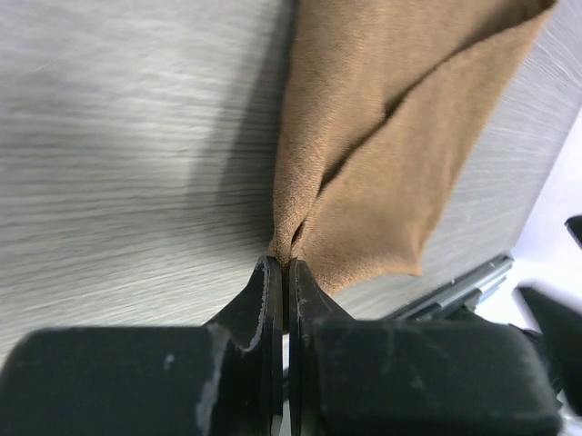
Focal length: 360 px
- How far is pixel (522, 47) from where the picture was taken?
[A] 272 mm
[B] 160 mm
[C] 464 mm
[D] 790 mm
- [A] 272 mm
- Say the depth of pixel (195, 252).
[A] 323 mm
[B] 84 mm
[C] 165 mm
- [C] 165 mm
- Give me the depth of pixel (427, 52).
[A] 221 mm
[B] 323 mm
- [A] 221 mm
- Is pixel (249, 319) set back farther from the camera than pixel (92, 97)?
[A] No
[B] Yes
- [A] No
- I need to know if pixel (264, 96) is closer than 120 mm to the camera.
[A] No
[B] Yes
- [A] No
- What depth would a depth sensor at the camera report for pixel (359, 78)?
[A] 42 mm
[B] 87 mm
[C] 181 mm
- [C] 181 mm
- how far away is pixel (522, 47) from pixel (264, 96)
[A] 152 mm
[B] 97 mm
[C] 368 mm
[D] 237 mm
- [D] 237 mm
- Estimate, in the real 3D scene, the distance from pixel (249, 319) to pixel (92, 97).
[A] 51 mm
[B] 87 mm
[C] 148 mm
- [B] 87 mm
